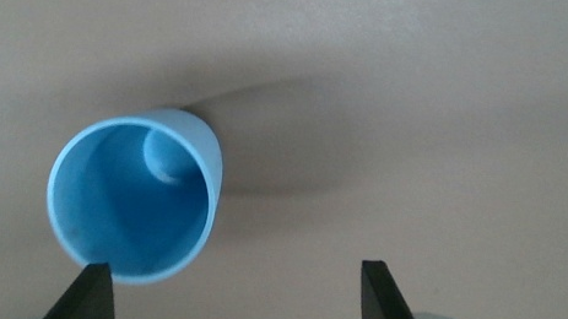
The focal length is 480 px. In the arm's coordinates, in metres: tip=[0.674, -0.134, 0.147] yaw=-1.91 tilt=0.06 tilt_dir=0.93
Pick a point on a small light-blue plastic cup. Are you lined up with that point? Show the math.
Small light-blue plastic cup: pixel (135, 180)
Spot straight below the gripper: (263, 164)
Offset right in the picture ≈ -0.083 m
Offset up in the picture ≈ -0.006 m
Picture right, in the arm's axes = (cos(yaw), sin(yaw)) = (cos(-1.91), sin(-1.91)) = (-0.333, -0.943)
Picture up, in the arm's axes = (-sin(yaw), cos(yaw)) = (0.943, -0.333)
Move = offset right × picture right + offset up × picture up = -0.083 × (-0.333, -0.943) + (-0.006) × (0.943, -0.333) = (0.022, 0.080) m
Target = tip + move = (0.674, -0.134) + (0.022, 0.080) = (0.696, -0.054) m
Length of the move = √(0.022² + 0.080²) = 0.083 m
Lined up (within 0.02 m)? 0.083 ≥ 0.02, so no
